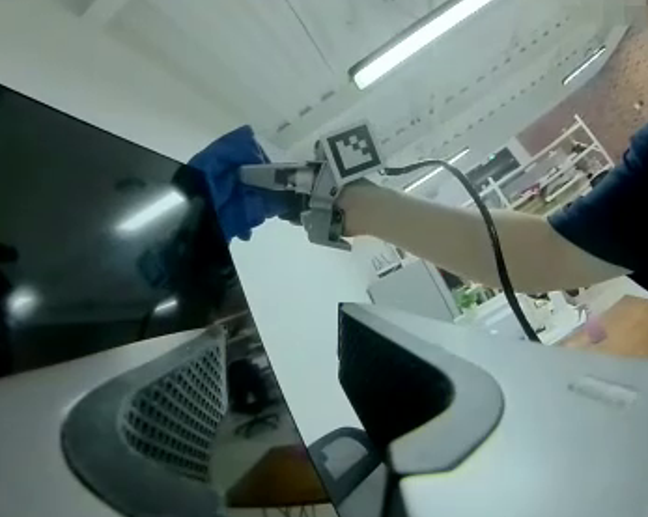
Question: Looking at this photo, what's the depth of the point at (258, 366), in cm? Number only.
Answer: 29.4

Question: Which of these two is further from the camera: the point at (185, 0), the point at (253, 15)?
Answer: point at (253, 15)

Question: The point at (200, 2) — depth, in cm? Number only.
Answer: 85.2

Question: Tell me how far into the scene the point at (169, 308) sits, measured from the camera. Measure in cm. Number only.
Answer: 21.5

